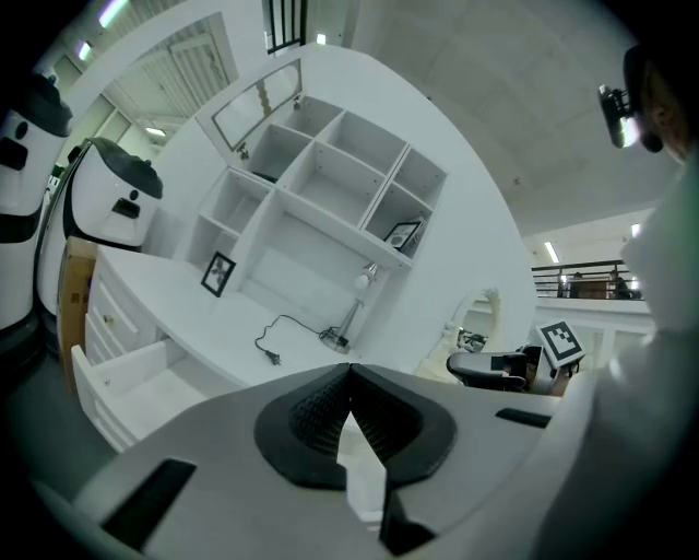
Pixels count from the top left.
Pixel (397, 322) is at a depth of 920 mm.
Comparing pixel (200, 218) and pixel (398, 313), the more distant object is pixel (398, 313).
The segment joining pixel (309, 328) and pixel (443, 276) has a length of 881 mm.
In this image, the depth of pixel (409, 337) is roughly 933 mm.
